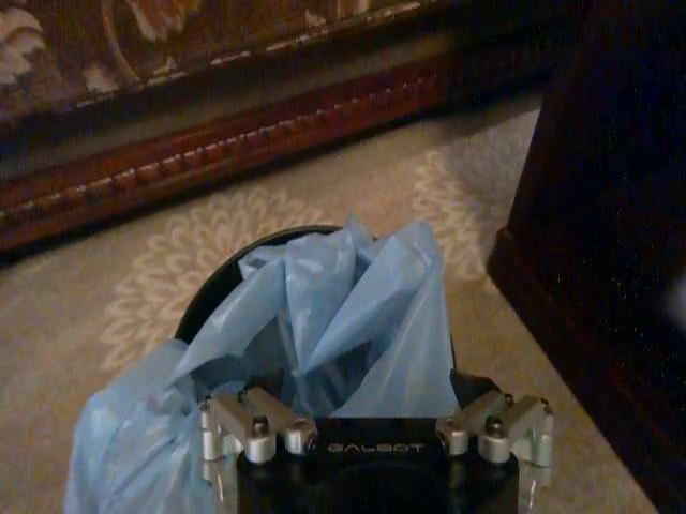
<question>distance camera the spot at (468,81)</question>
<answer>About 846 millimetres</answer>
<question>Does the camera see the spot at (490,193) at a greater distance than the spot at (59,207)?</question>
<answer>Yes</answer>
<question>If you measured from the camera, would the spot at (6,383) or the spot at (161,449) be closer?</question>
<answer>The spot at (161,449)</answer>
